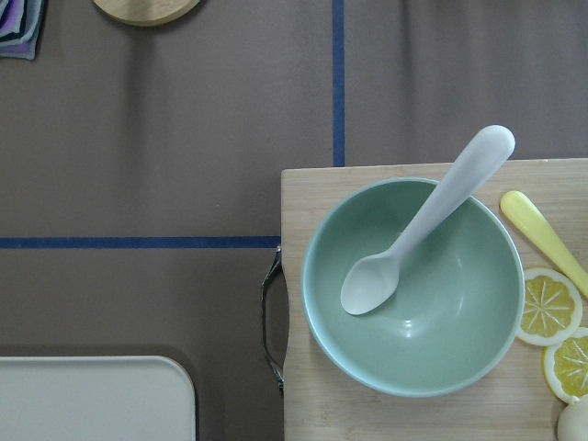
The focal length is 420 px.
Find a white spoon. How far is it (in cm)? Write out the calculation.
Pixel: (370, 282)
Opposite edges: (345, 309), (510, 132)
Size in pixels = sqrt((510 - 345)**2 + (309 - 132)**2) = 242 px
Actual size ~ 15.9 cm
Distance from the camera = focal length * actual size / size in pixels = 420 * 15.9 / 242 = 27.6 cm
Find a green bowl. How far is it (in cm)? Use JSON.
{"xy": [446, 328], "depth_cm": 29.5}
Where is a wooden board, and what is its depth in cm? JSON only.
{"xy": [511, 404], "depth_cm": 31.9}
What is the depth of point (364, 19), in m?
0.370
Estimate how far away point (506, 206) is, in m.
0.330
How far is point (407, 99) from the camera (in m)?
0.361
